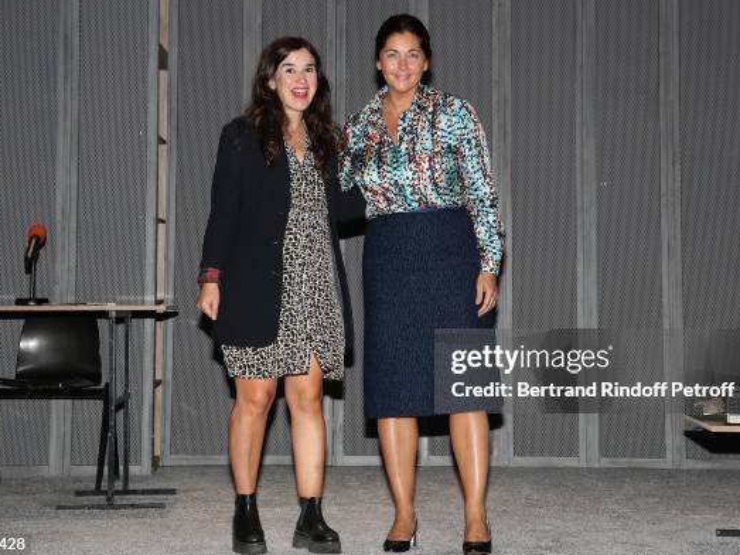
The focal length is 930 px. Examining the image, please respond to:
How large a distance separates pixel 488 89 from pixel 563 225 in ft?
2.78

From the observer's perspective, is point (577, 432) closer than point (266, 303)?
No

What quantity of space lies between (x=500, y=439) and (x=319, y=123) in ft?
8.36

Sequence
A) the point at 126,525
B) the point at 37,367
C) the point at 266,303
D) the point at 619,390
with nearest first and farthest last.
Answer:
the point at 266,303, the point at 126,525, the point at 37,367, the point at 619,390

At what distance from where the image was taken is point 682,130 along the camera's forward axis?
505 centimetres

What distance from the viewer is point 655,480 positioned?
450 cm

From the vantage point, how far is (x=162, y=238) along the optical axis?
4995mm

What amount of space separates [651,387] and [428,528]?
2.29 metres

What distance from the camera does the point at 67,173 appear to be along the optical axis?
15.4ft

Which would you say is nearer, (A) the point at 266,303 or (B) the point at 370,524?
(A) the point at 266,303

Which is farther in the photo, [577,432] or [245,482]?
[577,432]

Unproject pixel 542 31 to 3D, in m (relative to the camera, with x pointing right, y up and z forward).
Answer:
(0.94, 1.34, 5.08)

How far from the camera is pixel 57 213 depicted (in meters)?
4.68

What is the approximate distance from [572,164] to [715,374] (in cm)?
135

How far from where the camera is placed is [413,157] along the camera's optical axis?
283 cm

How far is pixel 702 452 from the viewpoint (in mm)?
4935

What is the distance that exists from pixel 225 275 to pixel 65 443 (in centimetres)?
224

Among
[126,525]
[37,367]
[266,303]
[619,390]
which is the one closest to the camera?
[266,303]

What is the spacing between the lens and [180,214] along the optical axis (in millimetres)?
5020

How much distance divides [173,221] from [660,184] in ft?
8.68

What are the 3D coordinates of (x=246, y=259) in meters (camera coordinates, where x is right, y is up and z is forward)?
(-0.37, 0.05, 2.81)

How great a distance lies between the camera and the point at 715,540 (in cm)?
312

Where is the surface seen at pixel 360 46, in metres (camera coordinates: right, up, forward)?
(-0.05, 1.27, 5.07)
